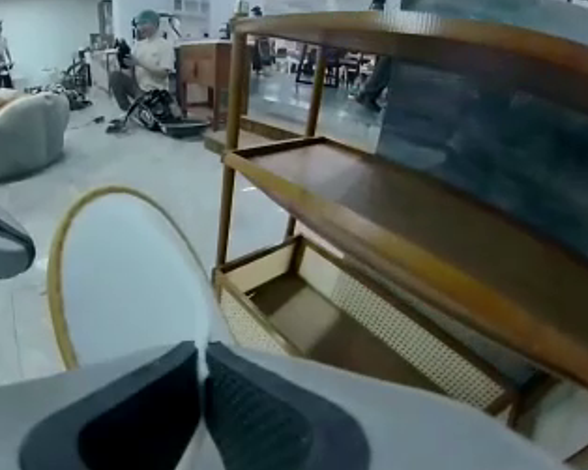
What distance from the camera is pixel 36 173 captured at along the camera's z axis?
3.814 feet

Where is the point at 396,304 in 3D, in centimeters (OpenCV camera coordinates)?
(23.6, 15.8, 66.5)

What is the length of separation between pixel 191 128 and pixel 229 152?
1815mm

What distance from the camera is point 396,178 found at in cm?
52.5

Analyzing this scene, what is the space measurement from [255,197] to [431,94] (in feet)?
3.24

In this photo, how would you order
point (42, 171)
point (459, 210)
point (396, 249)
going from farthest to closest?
point (42, 171) > point (459, 210) > point (396, 249)

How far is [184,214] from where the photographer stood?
1.12m

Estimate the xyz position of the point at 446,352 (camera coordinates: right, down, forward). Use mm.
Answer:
(340, 254, 605)

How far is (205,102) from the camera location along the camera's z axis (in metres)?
2.62

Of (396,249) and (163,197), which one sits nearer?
(396,249)

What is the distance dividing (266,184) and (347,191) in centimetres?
12.6

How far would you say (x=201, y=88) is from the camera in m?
2.57

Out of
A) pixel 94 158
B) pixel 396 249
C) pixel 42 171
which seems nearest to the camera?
pixel 396 249

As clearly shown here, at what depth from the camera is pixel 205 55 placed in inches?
77.11

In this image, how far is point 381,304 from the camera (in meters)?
0.69

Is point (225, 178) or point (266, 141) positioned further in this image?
point (266, 141)

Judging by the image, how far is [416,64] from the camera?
1.543 ft

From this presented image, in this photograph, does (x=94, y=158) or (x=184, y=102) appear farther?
(x=184, y=102)

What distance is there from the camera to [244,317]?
569 mm

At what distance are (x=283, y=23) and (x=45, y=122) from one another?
1640 millimetres

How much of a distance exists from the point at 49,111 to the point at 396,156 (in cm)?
174.6

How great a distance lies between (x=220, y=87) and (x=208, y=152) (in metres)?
0.69

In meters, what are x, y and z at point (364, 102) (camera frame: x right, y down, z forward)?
(0.735, -1.260, 2.650)
